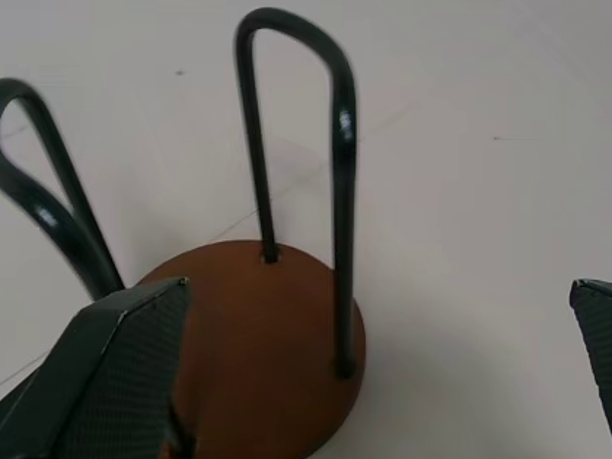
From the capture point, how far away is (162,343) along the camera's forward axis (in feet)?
0.30

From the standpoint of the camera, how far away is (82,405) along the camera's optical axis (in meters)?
0.06

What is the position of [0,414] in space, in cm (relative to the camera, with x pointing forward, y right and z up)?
(6.3, -3.4, -2.1)

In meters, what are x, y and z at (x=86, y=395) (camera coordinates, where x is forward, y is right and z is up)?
(0.065, -0.025, -0.019)

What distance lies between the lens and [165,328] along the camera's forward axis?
92 millimetres

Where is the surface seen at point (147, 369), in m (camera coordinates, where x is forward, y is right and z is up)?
(0.083, -0.023, -0.020)

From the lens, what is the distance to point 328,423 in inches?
7.38

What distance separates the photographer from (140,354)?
0.08 m

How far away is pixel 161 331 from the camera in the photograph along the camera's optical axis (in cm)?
9.0

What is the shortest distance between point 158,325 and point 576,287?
73 millimetres

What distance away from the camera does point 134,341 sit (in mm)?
79

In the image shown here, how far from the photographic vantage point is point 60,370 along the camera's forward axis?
0.222ft

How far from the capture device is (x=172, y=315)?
0.317 feet
